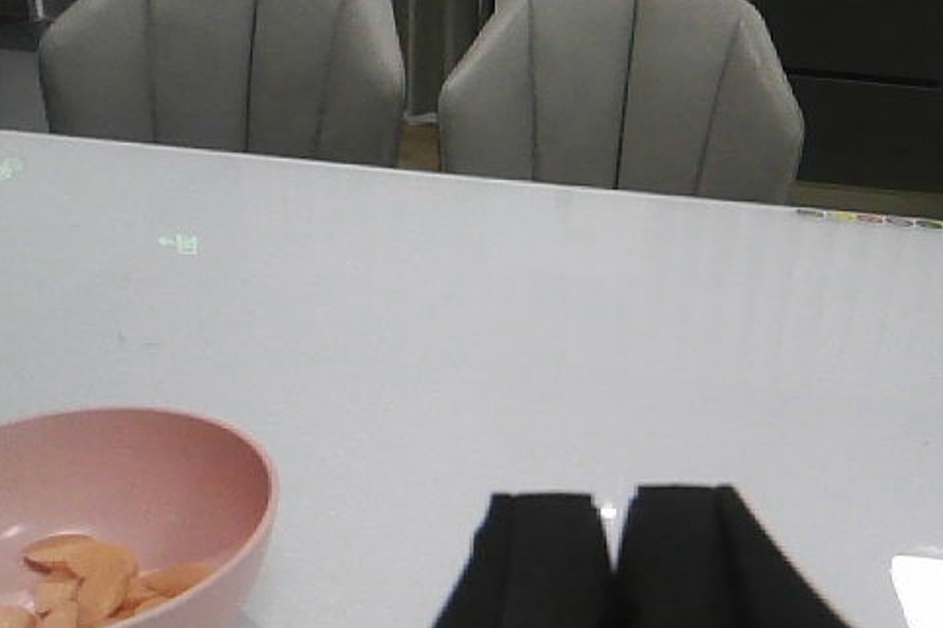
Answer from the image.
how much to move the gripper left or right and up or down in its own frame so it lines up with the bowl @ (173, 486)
Move 168 millimeters to the left and 131 millimeters down.
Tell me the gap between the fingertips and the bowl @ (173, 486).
It's 314 millimeters.
